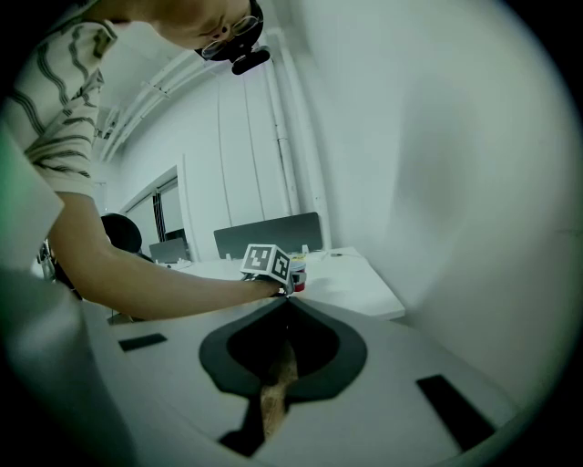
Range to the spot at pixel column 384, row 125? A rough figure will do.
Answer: 366 mm
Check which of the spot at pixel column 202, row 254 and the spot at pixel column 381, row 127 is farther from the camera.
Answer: the spot at pixel column 202, row 254
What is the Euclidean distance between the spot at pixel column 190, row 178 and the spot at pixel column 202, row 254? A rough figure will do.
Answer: 720 mm
